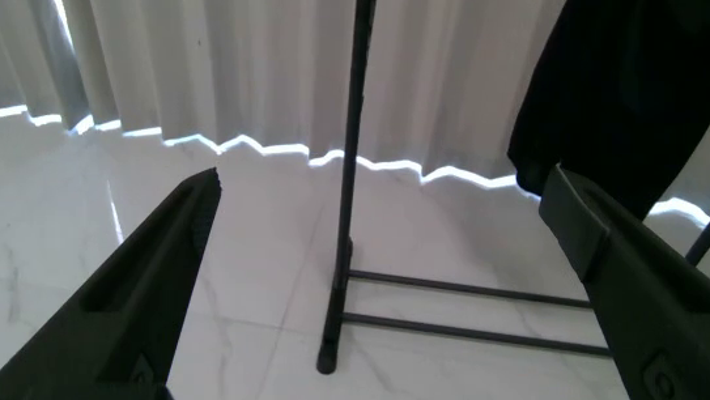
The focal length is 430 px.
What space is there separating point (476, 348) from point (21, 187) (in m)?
1.344

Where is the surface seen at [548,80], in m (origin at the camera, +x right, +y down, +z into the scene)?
(0.353, -0.218, 0.769)

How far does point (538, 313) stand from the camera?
1.070 metres

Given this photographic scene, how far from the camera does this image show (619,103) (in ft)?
2.222

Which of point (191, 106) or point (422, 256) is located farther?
point (191, 106)

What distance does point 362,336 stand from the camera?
95.8 centimetres

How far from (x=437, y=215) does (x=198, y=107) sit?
0.902 meters

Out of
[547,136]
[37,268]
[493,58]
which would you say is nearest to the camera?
[547,136]

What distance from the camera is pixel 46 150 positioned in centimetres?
138.8

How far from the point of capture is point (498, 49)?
129.2cm

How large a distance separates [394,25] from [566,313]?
3.073 ft

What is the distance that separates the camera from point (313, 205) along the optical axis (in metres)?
1.314

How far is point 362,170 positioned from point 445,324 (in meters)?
0.644

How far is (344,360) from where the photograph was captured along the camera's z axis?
904 mm

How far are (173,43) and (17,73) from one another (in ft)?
1.998

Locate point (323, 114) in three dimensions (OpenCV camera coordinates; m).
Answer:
(-0.107, -0.293, 1.451)

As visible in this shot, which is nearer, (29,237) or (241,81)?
(29,237)

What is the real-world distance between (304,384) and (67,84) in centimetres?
135.8

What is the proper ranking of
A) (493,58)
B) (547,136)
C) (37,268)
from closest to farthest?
(547,136) → (37,268) → (493,58)

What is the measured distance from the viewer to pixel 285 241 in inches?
46.21

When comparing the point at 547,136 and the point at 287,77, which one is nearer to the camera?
the point at 547,136

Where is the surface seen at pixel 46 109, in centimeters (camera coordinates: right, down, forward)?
(-114.5, -33.8, 153.2)

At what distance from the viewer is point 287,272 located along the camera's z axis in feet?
3.548
